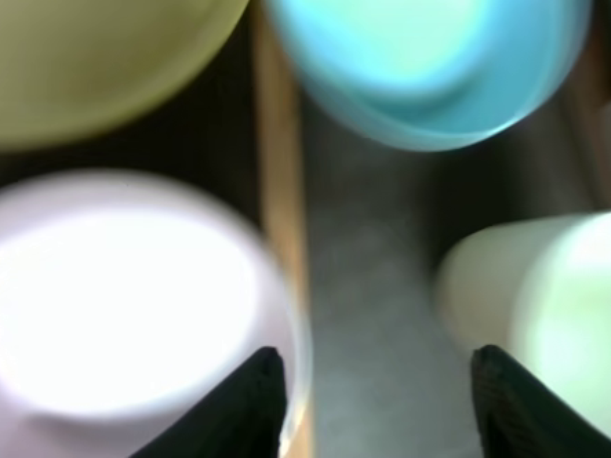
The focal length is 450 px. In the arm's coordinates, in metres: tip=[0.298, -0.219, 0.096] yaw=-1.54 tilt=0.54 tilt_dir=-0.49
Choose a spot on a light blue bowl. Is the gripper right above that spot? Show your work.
Light blue bowl: at (443, 120)
Going straight down, the gripper lands at: (302, 288)
Offset right in the picture ~ 0.055 m
Offset up in the picture ~ 0.073 m
Picture right, in the arm's axes = (cos(yaw), sin(yaw)) = (cos(-1.54), sin(-1.54)) = (0.031, -1.000)
Picture up, in the arm's axes = (-sin(yaw), cos(yaw)) = (1.000, 0.031)
Move = offset right * picture right + offset up * picture up = 0.055 * (0.031, -1.000) + 0.073 * (1.000, 0.031) = (0.075, -0.053) m
New position = tip + move = (0.298, -0.219) + (0.075, -0.053) = (0.373, -0.272) m
Distance to move = sqrt(0.075**2 + (-0.053)**2) = 0.092 m
Lined up (within 0.02 m)? 0.092 >= 0.02, so no
